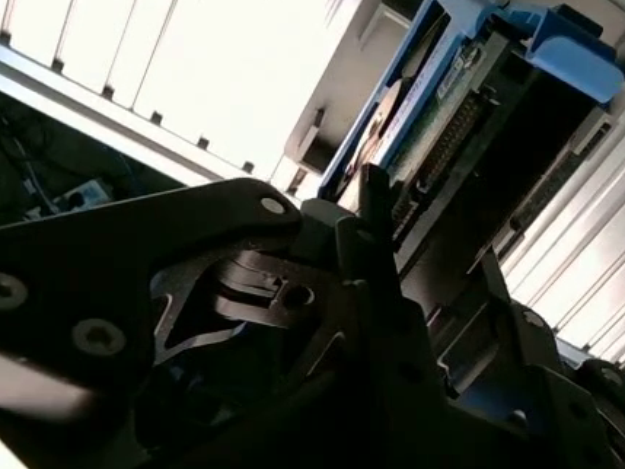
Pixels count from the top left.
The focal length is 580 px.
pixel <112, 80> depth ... 46.4 centimeters
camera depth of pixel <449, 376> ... 12.6 centimeters
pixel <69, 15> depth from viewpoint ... 44.2 centimeters
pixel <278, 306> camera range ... 11.2 centimeters
